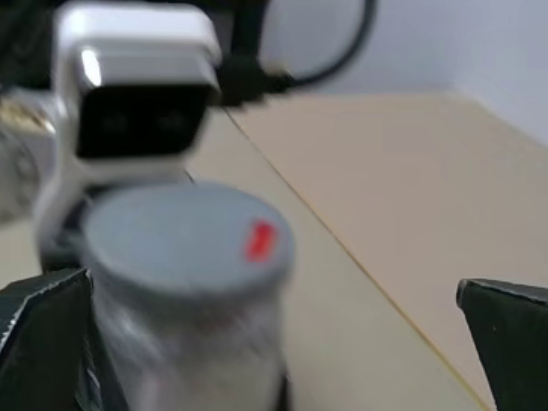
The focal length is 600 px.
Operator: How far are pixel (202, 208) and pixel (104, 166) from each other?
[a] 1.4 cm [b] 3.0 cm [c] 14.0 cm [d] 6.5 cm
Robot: [d] 6.5 cm
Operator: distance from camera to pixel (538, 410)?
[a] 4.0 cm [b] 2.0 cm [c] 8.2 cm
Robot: [c] 8.2 cm
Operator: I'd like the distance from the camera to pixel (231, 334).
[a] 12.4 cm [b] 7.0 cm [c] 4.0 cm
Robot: [a] 12.4 cm
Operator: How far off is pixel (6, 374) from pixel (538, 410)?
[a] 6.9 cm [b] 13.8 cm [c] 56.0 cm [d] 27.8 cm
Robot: [a] 6.9 cm
